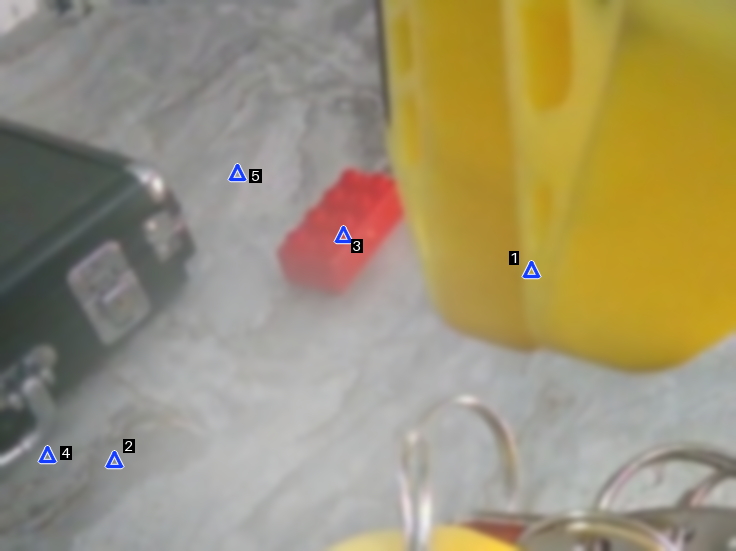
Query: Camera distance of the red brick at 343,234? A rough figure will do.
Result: 0.41 m
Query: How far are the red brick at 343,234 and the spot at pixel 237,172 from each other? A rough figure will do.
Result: 0.12 m
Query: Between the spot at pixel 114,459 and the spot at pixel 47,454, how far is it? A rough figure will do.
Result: 0.03 m
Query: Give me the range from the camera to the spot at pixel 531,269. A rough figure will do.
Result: 0.08 m
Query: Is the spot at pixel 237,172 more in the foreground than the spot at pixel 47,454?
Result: No
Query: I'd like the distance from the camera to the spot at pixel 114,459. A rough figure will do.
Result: 0.37 m
